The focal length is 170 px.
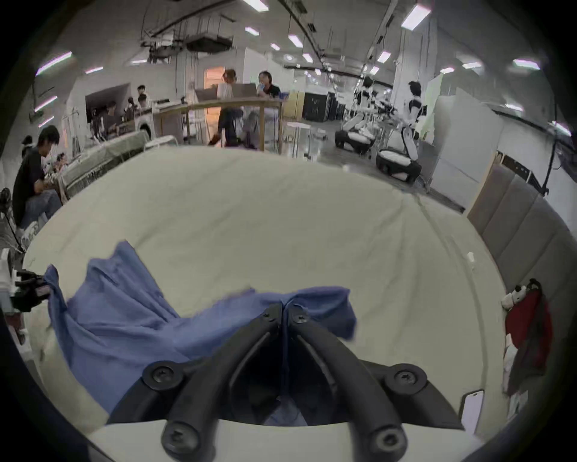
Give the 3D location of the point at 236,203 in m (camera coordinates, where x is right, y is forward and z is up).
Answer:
(-0.131, 0.410, 0.070)

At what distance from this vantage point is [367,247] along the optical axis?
34.0 centimetres

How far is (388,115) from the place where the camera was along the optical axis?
1960 millimetres

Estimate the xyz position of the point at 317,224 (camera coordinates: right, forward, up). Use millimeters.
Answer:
(64, 377, 14)

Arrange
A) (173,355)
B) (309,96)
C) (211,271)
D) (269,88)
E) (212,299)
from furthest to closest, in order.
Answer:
(309,96), (269,88), (211,271), (212,299), (173,355)

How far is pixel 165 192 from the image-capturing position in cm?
42.5

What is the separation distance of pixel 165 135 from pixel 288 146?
6.273 feet

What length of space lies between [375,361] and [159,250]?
0.41m

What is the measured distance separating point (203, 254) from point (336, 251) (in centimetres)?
24.9

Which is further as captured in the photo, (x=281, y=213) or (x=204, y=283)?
(x=281, y=213)

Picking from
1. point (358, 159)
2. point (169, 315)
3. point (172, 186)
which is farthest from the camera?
point (358, 159)

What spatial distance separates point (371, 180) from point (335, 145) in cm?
276.8

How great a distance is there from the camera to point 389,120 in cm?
235.4

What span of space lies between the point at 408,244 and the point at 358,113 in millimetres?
3214

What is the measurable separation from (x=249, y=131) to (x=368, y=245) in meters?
2.27

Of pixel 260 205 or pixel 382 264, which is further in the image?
pixel 260 205

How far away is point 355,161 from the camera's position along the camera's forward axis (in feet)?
8.03

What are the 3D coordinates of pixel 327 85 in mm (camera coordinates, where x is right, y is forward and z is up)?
(1629, 5328, 6084)

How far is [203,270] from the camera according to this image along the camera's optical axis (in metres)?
0.26

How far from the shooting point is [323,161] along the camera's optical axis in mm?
2215

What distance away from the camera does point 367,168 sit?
2.26 meters

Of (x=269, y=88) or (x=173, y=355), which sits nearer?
(x=173, y=355)

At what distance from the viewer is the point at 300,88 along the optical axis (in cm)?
563.0
